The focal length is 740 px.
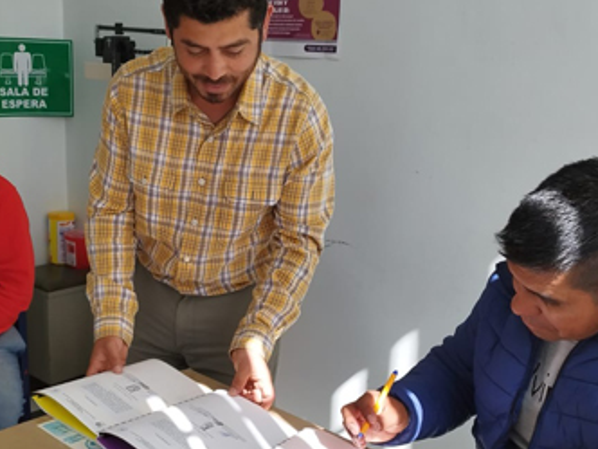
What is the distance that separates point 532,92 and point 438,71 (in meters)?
0.28

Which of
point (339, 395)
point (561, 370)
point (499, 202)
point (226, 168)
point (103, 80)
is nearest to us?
point (561, 370)

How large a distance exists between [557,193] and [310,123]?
2.44 ft

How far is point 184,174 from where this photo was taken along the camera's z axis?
1688 millimetres

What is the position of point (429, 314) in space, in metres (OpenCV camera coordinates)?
(0.39, 0.27, 2.22)

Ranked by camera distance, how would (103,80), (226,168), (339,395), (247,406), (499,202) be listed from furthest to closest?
1. (103,80)
2. (339,395)
3. (499,202)
4. (226,168)
5. (247,406)

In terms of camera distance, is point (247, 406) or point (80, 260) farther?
point (80, 260)

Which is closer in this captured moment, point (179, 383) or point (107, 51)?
point (179, 383)

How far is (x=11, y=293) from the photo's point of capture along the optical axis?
2.31 m

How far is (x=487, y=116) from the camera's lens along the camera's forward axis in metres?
2.04

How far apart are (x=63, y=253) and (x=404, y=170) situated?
1.74 metres

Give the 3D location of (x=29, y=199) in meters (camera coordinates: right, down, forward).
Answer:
(-1.18, -0.11, 3.24)

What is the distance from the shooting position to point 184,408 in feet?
4.47

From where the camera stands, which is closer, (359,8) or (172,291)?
(172,291)

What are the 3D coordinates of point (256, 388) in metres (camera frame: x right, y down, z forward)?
(-0.09, 0.33, 1.50)

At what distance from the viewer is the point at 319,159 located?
1.71m

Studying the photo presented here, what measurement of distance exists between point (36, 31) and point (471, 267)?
2.14m

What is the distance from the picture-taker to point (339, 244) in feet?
7.98

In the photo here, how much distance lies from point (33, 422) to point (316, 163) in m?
0.81

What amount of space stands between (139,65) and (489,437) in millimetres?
1102

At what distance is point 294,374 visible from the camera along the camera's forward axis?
262 cm

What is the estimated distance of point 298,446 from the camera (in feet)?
4.20

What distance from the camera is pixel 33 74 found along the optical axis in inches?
124
